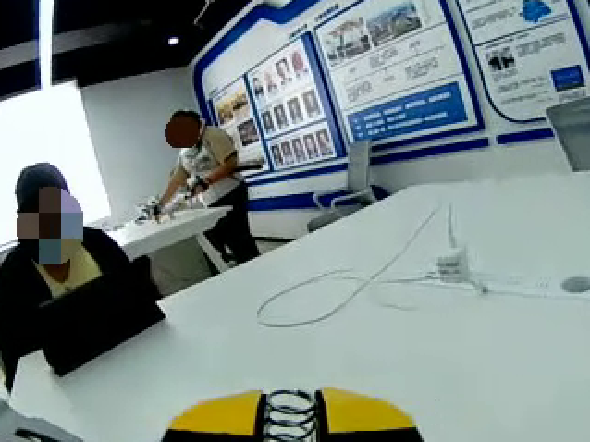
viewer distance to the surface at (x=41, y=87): 3.65 meters
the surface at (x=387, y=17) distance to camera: 2.28 meters
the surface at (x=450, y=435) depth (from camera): 0.23 meters
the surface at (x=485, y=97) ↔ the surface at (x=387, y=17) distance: 0.86 meters
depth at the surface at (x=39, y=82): 3.69 meters
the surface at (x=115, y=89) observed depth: 4.25 meters
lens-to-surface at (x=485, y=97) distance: 1.98 meters
